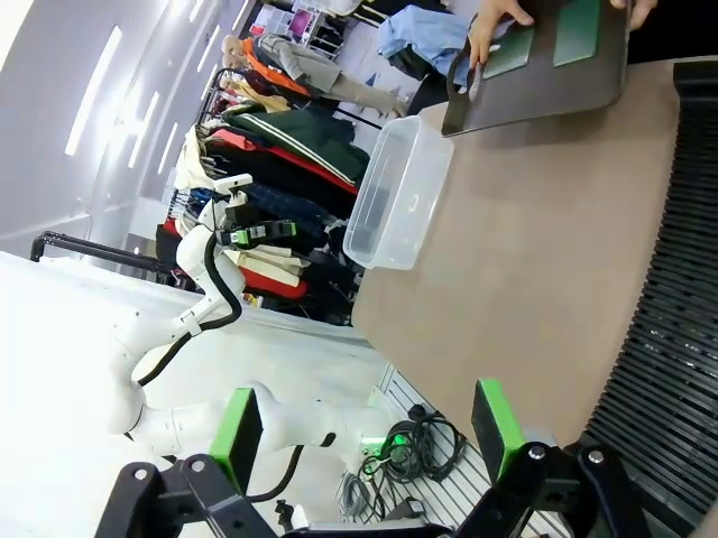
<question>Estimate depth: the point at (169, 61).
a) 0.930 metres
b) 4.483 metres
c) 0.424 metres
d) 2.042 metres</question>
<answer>b</answer>
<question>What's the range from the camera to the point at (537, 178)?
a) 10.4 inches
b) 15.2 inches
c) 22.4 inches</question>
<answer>c</answer>
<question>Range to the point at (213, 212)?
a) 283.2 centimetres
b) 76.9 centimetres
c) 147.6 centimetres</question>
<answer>b</answer>
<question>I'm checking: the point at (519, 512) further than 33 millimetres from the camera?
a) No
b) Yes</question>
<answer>b</answer>
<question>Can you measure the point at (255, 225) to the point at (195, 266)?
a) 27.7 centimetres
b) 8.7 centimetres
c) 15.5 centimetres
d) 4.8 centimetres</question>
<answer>c</answer>
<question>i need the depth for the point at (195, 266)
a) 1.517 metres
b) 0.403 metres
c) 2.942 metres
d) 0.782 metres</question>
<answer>d</answer>
